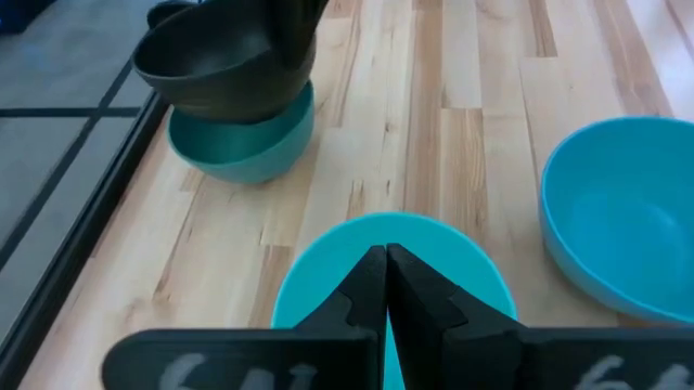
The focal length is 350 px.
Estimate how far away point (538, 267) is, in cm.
28.9
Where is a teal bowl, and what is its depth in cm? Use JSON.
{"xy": [244, 146], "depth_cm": 38.7}
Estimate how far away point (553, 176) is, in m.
0.26
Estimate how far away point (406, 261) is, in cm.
9.1
